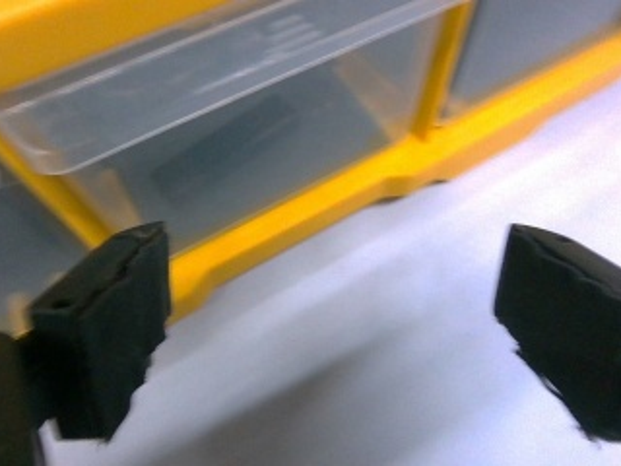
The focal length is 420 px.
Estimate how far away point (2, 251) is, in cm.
10.6
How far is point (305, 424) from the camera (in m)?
0.142
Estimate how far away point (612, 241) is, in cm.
16.8
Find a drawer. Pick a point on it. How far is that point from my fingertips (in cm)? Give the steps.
Where the fingertips would meet: pixel (330, 261), depth ≈ 11.4 cm
Drawer: pixel (264, 72), depth ≈ 9.1 cm
Ahead = object depth − fingertip depth = 9.1 − 11.4 = -2.3 cm
Right of the fingertips ≈ -1.6 cm
Down from the fingertips ≈ -4.2 cm
Straight-line distance = √(ahead² + right² + down²) = √((-2.3)² + (-1.6)² + (-4.2)²) = 5.0 cm
